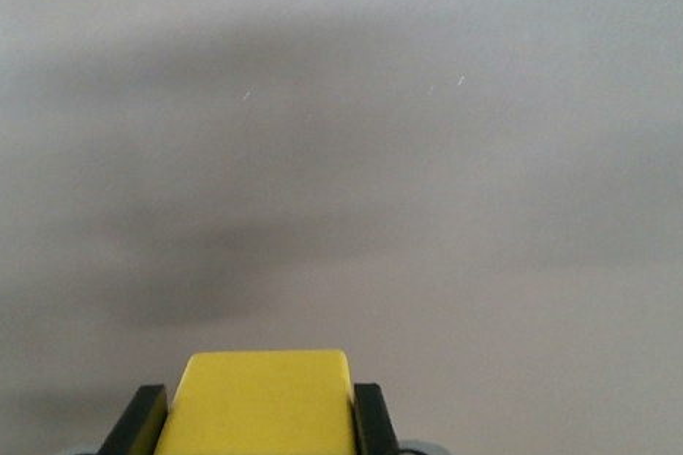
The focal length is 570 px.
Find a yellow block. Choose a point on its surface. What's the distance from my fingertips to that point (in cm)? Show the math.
Where the fingertips would meet: pixel (258, 410), depth ≈ 16.4 cm
Yellow block: pixel (253, 445), depth ≈ 12.9 cm
Forward = object depth − fingertip depth = 12.9 − 16.4 = -3.5 cm
Right of the fingertips ≈ 0.1 cm
Down from the fingertips ≈ -0.5 cm
Total distance = √(forward² + right² + down²) = √((-3.5)² + 0.1² + (-0.5)²) = 3.5 cm
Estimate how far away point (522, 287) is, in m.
0.337
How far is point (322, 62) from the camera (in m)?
0.298
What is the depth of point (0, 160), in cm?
33.4
